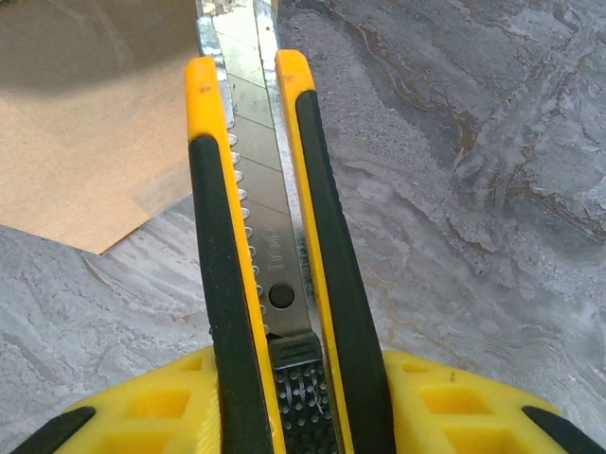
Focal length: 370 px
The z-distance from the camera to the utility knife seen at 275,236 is 8.4 cm.
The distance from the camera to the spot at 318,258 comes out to 7.6 cm.
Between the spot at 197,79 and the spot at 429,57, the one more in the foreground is the spot at 197,79.
